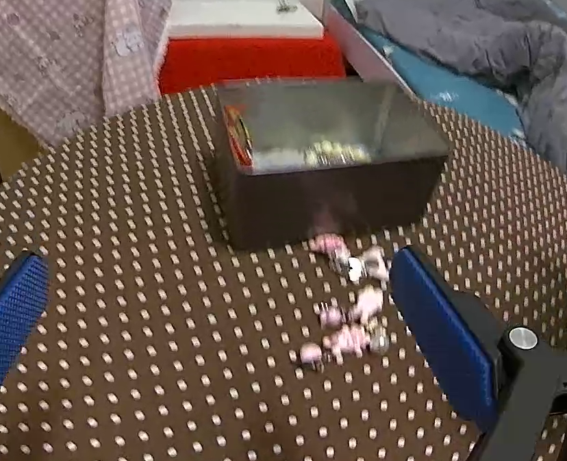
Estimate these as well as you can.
The photo places pixel (487, 330) at a depth of 81 mm.
The photo places pixel (365, 460) at a depth of 185 mm.
The photo places pixel (15, 379) at a depth of 178 mm.
The photo places pixel (174, 85) at a depth of 1358 mm.
